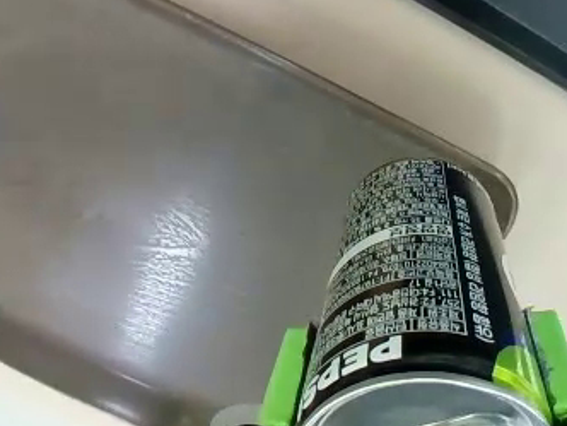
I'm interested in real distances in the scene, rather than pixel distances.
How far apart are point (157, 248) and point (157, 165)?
2.18 inches

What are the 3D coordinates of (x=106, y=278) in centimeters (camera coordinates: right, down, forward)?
(-11.0, 4.1, 37.2)

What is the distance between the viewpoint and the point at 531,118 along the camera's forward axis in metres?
0.286

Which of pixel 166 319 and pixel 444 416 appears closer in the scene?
pixel 444 416

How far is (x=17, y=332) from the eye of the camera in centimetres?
41.0

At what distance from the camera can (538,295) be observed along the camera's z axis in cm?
34.8

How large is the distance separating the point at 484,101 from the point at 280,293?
0.526ft

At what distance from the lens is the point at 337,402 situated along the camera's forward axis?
4.10 inches

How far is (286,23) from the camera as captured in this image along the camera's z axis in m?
0.277

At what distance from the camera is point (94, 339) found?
406 millimetres

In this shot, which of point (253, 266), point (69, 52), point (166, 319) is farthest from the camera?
point (166, 319)

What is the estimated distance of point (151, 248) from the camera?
35.5cm

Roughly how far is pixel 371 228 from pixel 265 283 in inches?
8.53

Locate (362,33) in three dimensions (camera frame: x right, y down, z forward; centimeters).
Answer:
(3.6, -8.2, 27.5)

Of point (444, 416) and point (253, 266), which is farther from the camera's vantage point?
point (253, 266)

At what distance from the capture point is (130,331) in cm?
39.6

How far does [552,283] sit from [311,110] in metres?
0.178

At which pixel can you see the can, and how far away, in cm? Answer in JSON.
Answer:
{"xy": [415, 295], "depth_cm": 12.0}
